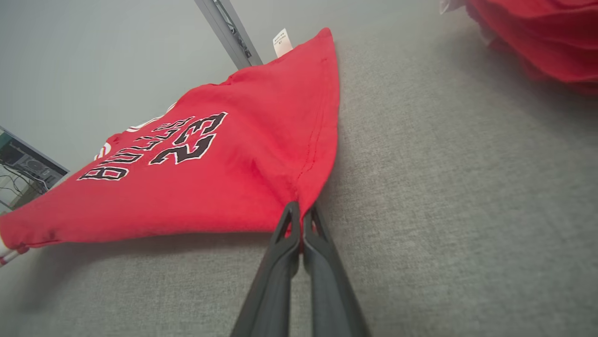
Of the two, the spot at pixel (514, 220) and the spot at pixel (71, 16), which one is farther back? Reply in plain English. The spot at pixel (71, 16).
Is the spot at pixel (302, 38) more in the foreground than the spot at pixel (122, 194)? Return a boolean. false
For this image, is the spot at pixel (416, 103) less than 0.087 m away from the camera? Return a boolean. false
